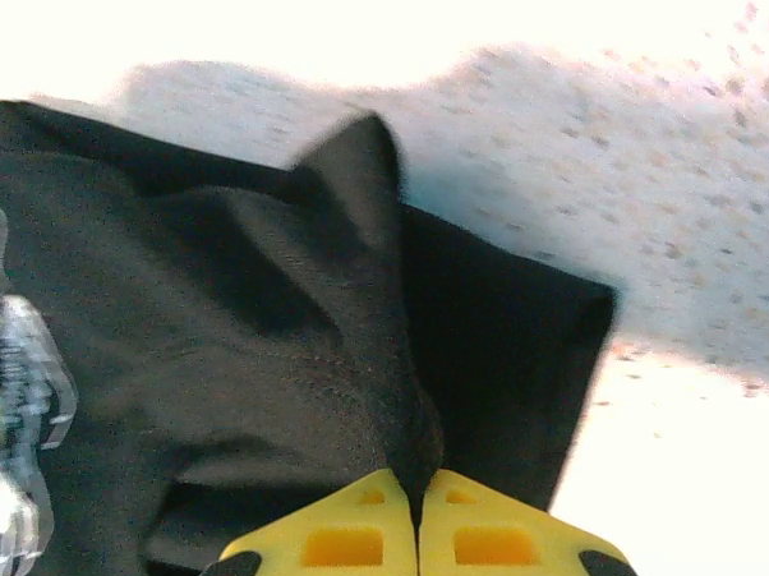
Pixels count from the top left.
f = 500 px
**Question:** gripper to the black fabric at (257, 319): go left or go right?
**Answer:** left

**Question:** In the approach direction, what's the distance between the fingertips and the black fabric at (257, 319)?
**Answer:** 2.8 inches

